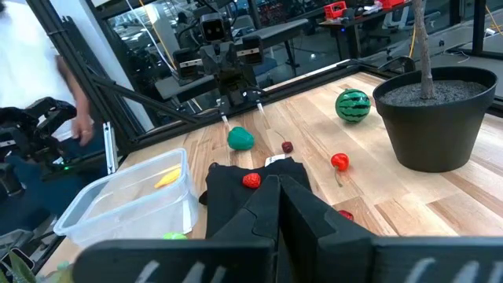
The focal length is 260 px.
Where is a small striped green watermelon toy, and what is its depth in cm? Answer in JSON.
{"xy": [354, 101], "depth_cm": 45.5}
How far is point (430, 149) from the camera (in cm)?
29.4
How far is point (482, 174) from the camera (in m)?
0.284
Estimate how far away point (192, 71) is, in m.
0.580
